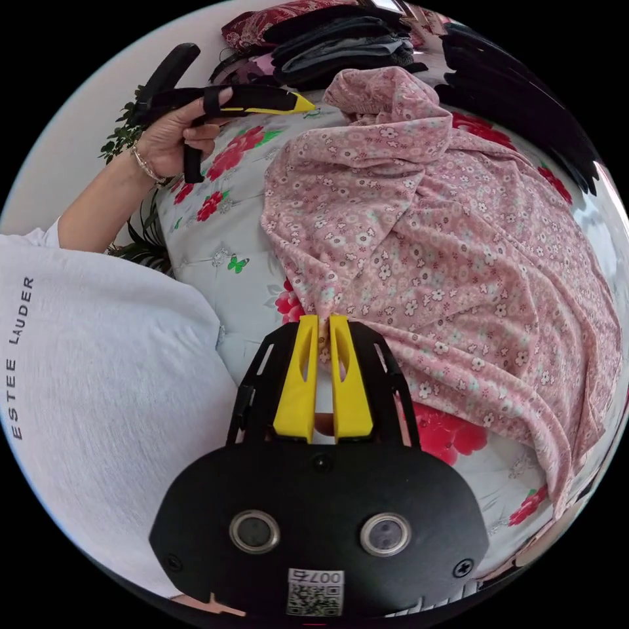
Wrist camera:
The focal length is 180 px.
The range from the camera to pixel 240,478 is 39mm.
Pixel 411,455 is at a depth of 42mm.
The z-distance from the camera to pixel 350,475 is 40mm.
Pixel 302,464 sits 44mm from the camera.
